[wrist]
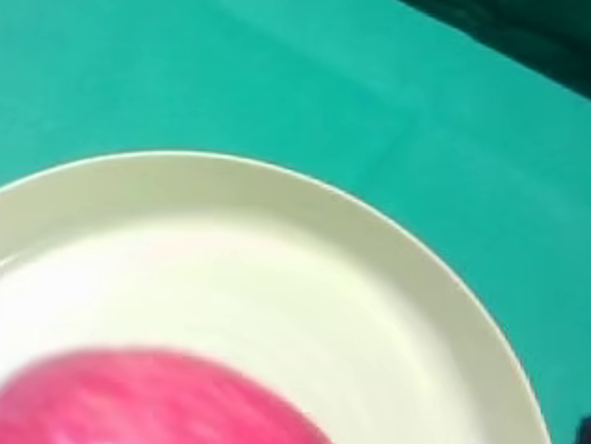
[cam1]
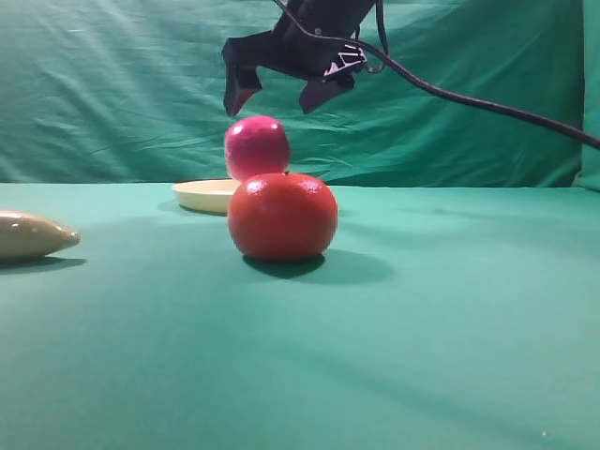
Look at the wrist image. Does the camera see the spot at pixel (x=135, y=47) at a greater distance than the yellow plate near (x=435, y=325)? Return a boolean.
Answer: true
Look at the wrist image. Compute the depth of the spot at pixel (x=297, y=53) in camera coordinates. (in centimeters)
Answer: about 32.9 cm
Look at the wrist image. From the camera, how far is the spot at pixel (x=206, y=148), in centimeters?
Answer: about 29.8 cm
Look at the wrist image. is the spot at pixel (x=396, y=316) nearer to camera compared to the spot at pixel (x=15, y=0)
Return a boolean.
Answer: true
